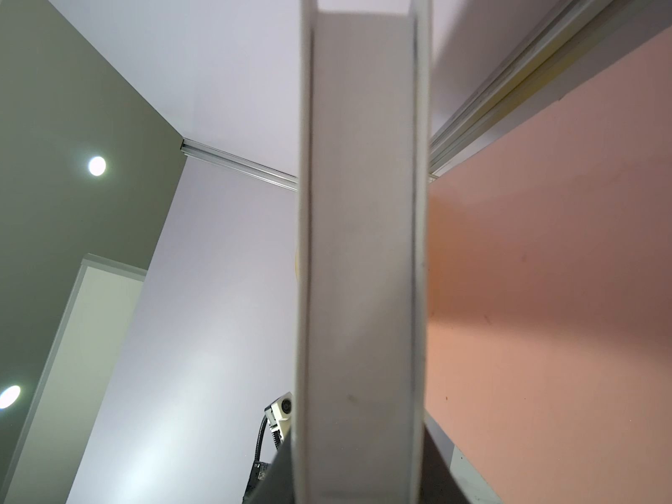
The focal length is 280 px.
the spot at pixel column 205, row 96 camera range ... 0.512 meters.
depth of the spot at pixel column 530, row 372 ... 0.130 meters.
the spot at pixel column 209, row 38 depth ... 0.358 meters.
